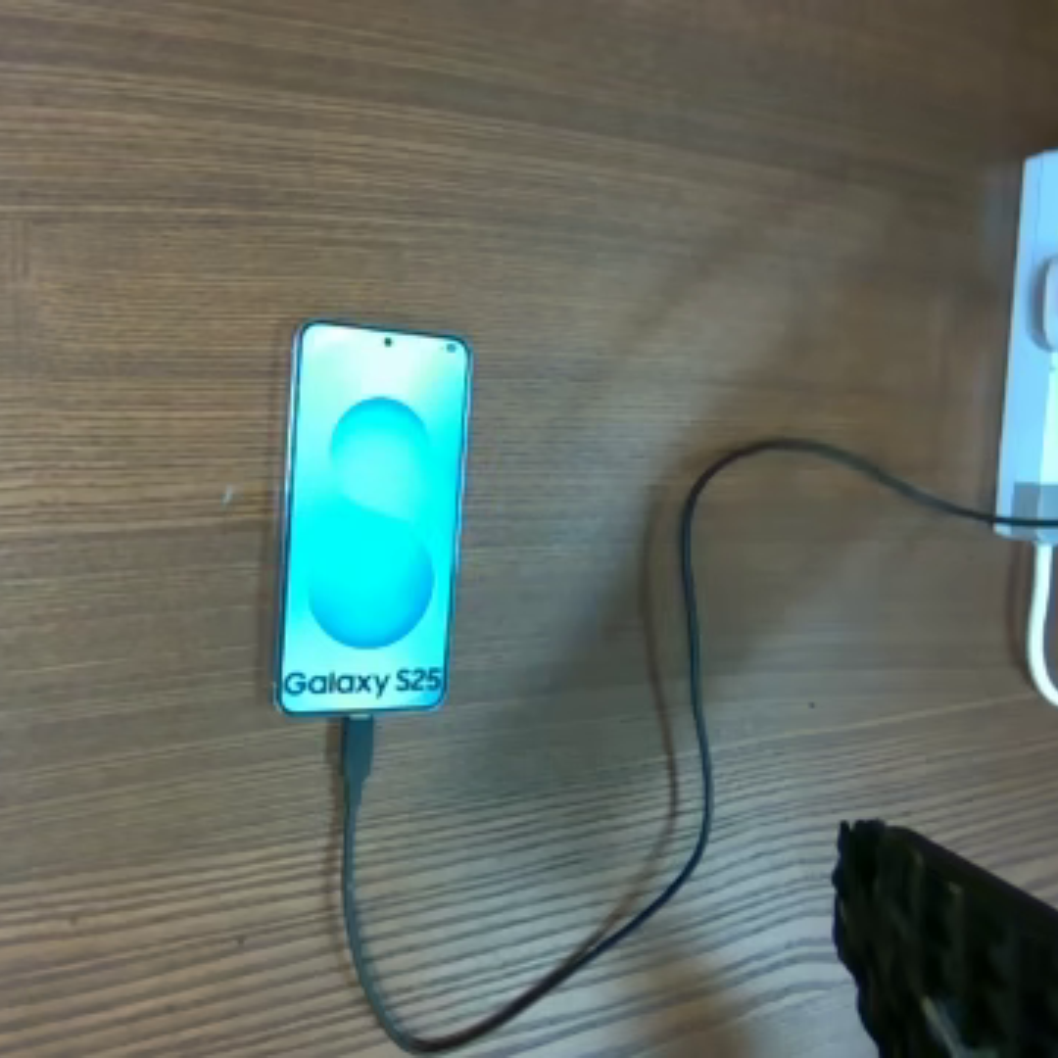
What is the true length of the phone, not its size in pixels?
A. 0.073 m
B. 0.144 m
B.
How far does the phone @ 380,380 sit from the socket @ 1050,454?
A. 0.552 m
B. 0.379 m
B.
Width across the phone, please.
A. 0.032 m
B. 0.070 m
B.
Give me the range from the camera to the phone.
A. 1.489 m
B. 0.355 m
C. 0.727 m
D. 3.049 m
B.
